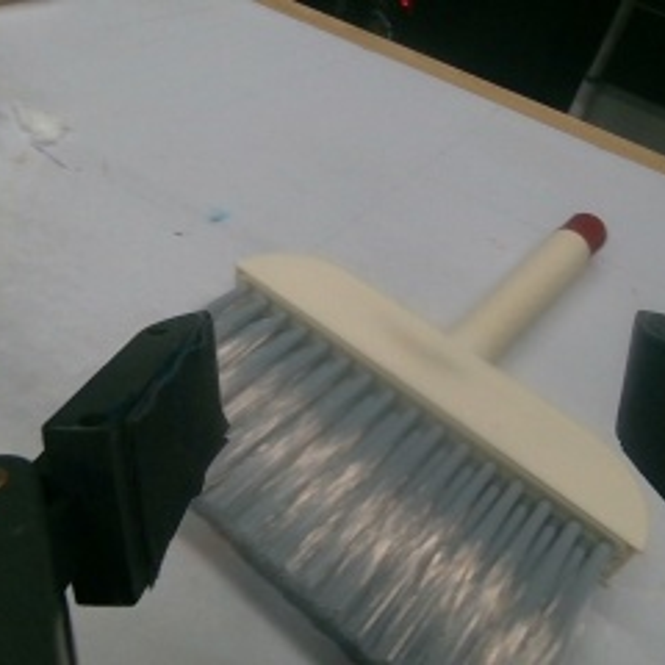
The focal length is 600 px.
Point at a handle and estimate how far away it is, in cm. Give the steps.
Position in the image: (547, 270)
Edge pixels: (516, 268), (551, 303)
Size in the image = √((551 - 516)² + (303 - 268)²) = 49 px
Physical size ≈ 2.3 cm
Distance = focal length · physical size / size in the image = 600 · 2.3 / 49 = 28.2 cm
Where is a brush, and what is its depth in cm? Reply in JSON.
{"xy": [433, 511], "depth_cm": 17.3}
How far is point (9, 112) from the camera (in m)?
0.300
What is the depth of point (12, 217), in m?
0.242
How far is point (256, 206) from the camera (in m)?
0.287
